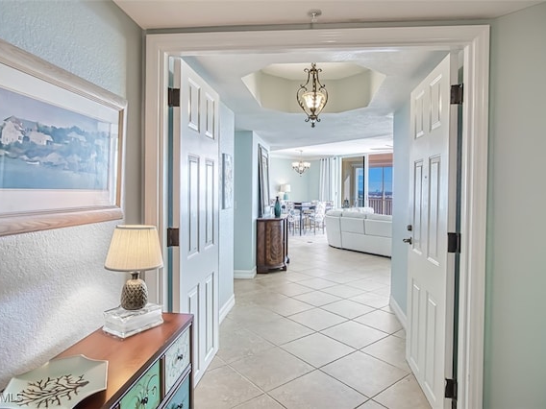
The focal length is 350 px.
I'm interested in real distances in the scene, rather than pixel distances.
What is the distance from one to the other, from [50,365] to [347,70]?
358cm

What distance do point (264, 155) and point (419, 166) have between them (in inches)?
167

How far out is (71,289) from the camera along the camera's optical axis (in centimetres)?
137

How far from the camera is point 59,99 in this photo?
1228 millimetres

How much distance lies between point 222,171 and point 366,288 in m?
2.56

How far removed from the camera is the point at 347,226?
7708mm

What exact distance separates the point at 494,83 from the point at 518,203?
2.04 feet

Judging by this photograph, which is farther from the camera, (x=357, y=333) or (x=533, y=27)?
(x=357, y=333)

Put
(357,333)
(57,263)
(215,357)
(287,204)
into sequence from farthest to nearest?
(287,204), (357,333), (215,357), (57,263)

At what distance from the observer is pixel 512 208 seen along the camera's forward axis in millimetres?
1805

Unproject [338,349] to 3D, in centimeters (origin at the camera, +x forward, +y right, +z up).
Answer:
(298, 55, -123)

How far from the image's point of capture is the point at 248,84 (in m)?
3.14

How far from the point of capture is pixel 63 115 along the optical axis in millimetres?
1255

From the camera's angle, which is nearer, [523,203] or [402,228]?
[523,203]

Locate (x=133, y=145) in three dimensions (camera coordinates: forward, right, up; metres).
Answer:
(1.87, -0.75, 0.32)

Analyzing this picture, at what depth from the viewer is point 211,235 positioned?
8.77ft

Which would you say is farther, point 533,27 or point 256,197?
point 256,197

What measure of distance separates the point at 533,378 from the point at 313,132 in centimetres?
436

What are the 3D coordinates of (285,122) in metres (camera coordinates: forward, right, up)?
(4.60, 0.17, 1.08)

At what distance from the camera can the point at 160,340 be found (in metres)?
1.37

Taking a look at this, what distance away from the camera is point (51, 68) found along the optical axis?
1197 millimetres

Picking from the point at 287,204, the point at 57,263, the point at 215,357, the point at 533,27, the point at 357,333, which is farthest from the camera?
the point at 287,204

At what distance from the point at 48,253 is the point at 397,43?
74.0 inches
